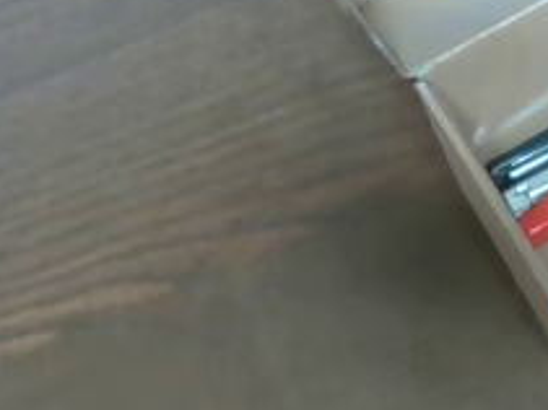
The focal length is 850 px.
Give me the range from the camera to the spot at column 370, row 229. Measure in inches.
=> 15.4in
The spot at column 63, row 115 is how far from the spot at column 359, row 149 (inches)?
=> 6.6in
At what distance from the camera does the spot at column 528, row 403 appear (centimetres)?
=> 33.4cm
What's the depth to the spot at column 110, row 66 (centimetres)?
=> 48.4cm
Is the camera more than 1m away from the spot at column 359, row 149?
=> No
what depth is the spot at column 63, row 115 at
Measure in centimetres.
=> 48.3cm
